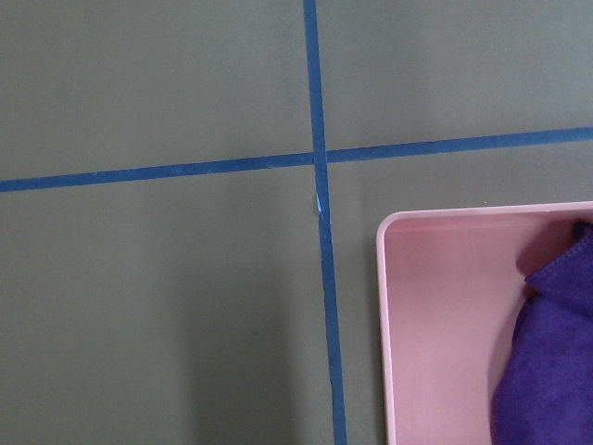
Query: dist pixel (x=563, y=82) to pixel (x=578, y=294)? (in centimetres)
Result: 16.4cm.
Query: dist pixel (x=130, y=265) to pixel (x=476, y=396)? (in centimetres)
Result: 29.8cm.
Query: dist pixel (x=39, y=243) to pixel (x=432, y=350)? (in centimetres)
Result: 33.9cm.
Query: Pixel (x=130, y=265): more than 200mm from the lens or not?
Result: Yes.
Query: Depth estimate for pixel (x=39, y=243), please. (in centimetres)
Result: 36.8cm.
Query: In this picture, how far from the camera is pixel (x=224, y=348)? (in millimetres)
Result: 352mm.
